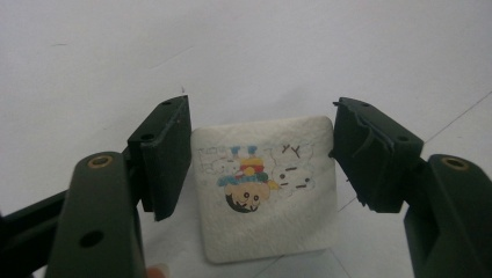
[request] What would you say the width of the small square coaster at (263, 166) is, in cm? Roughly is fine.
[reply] approx. 5 cm
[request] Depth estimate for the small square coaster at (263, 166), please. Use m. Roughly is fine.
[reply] approx. 0.10 m
